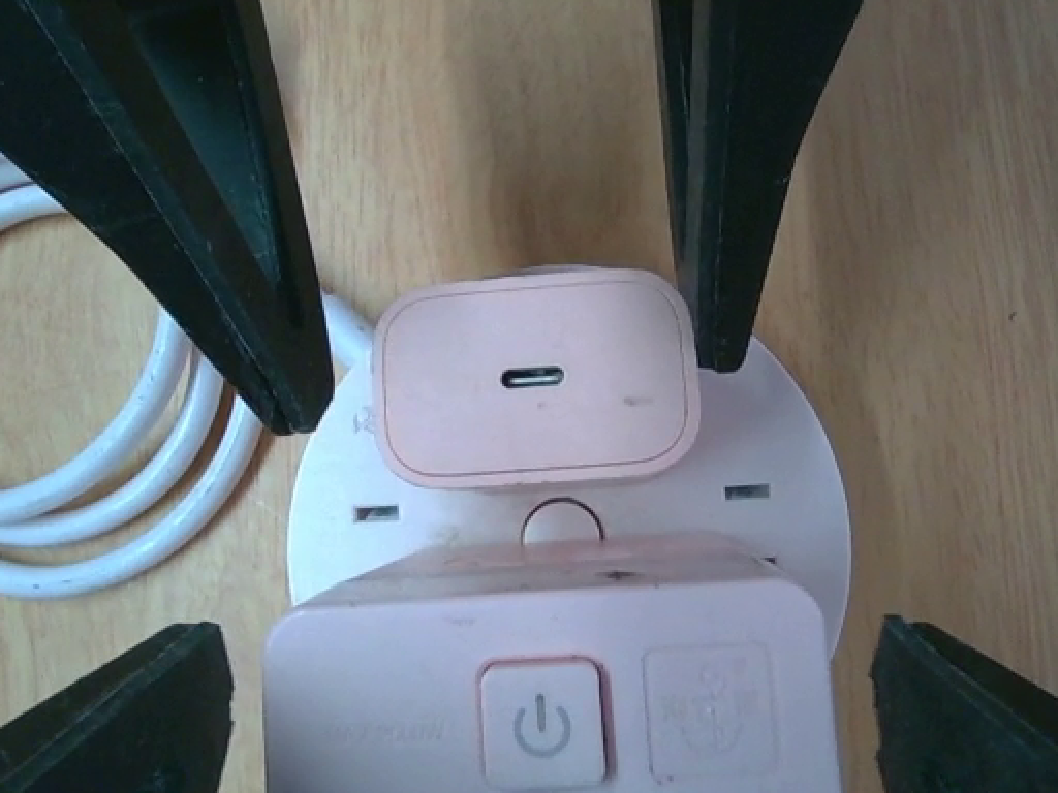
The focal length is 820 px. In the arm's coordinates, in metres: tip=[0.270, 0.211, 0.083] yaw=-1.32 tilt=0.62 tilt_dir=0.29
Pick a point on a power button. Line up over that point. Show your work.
Power button: pixel (542, 725)
Spot straight below the gripper: (549, 668)
Gap right in the picture ≈ -0.001 m
Gap up in the picture ≈ -0.003 m
Picture right, in the arm's axes = (cos(yaw), sin(yaw)) = (cos(-1.32), sin(-1.32)) = (0.248, -0.969)
Picture up, in the arm's axes = (-sin(yaw), cos(yaw)) = (0.969, 0.248)
Move = gap right × picture right + gap up × picture up = -0.001 × (0.248, -0.969) + (-0.003) × (0.969, 0.248) = (-0.003, 0.000) m
Target = tip + move = (0.270, 0.211) + (-0.003, 0.000) = (0.267, 0.211) m
Distance to move = √((-0.003)² + 0.000²) = 0.003 m
Lined up before the move (within 0.02 m)? 0.003 < 0.02, so yes
